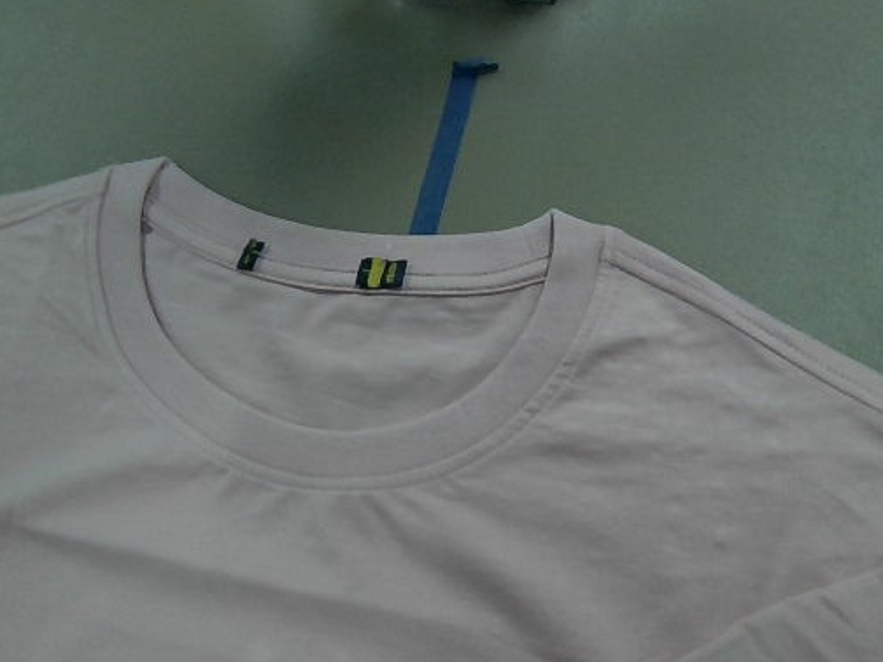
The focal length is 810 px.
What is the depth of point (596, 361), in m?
0.266
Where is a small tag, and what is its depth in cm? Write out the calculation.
Position in the image: (377, 274)
Endpoints: (358, 273), (403, 273)
Size in the image = 403 - 358 = 45 px
Physical size ≈ 1.6 cm
Depth = focal length · physical size / size in the image = 810 · 1.6 / 45 = 28.8 cm
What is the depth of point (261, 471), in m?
0.268
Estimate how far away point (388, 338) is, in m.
0.279
